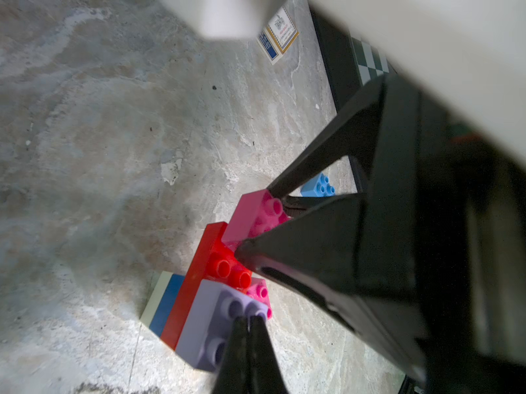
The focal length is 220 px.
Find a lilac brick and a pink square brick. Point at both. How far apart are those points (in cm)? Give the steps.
Lilac brick: at (219, 304), depth ≈ 9.5 cm
Pink square brick: at (258, 215), depth ≈ 11.3 cm
Offset across the image ≈ 3.9 cm
Depth offset = 11.3 - 9.5 = 1.8 cm
Straight-line distance = √(offset across the image² + depth offset²) = √(3.9² + 1.8²) = 4.3 cm
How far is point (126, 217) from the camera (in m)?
0.146
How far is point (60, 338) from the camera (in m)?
0.119
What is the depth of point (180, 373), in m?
0.154
